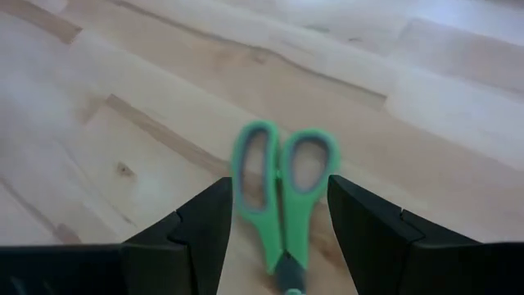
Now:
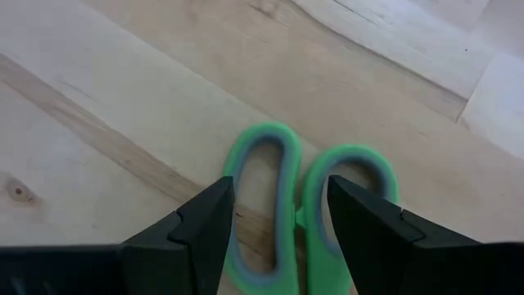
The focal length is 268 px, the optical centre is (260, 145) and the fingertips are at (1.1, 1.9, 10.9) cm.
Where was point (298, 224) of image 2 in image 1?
[278, 177]
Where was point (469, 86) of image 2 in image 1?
[387, 89]
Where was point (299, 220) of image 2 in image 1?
[278, 175]
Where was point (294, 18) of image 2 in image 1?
[278, 62]
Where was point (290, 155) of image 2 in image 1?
[271, 136]
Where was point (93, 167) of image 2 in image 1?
[162, 154]
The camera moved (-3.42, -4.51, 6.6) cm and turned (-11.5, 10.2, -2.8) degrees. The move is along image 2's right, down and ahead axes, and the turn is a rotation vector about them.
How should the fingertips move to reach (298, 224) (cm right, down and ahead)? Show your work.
Match in image 1: (278, 177)
Lens distortion: small
With the camera's turn undone = (278, 177) rotated by (11.5, -10.2, 2.8) degrees = (230, 123)
Disparity in y = 123 - 224 = -101 px
Pixels from centre = 123 - 145 = -22 px
Depth = (focal length * move down - pixels from centre * move ahead) / disparity = (268 * (-4.51) - (-22) * 6.6) / (-101) = (-1208.68 - (-145.2)) / (-101) = -1063.48 / (-101) = 10.5 cm
Right of the camera = (x - centre x) * depth / focal length = (298 - 260) * 10.5 / 268 = 1.5 cm
Down from the camera = (y - centre y) * depth / focal length = (224 - 145) * 10.5 / 268 = 3.1 cm
Offset = (right, down, depth) - fingertips = (1.5, 3.1, 10.5) - (1.1, 1.9, 10.9) = (0.4, 1.2, -0.4) cm
Between the fingers? maybe
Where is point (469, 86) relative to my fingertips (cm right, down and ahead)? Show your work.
Match in image 1: (387, 89)
Lens distortion: small
With the camera's turn undone = (387, 89) rotated by (11.5, -10.2, 2.8) degrees = (342, 41)
Disparity in x = 342 - 469 = -127 px
Pixels from centre = 342 - 260 = 82 px
Depth = (focal length * move right - pixels from centre * move ahead) / disparity = (268 * (-3.42) - 82 * 6.6) / (-127) = (-916.56 - 541.2) / (-127) = -1457.76 / (-127) = 11.5 cm
Right of the camera = (x - centre x) * depth / focal length = (469 - 260) * 11.5 / 268 = 9.0 cm
Down from the camera = (y - centre y) * depth / focal length = (86 - 145) * 11.5 / 268 = -2.5 cm
Offset = (right, down, depth) - fingertips = (9.0, -2.5, 11.5) - (1.1, 1.9, 10.9) = (7.9, -4.4, 0.6) cm
Between the fingers? no
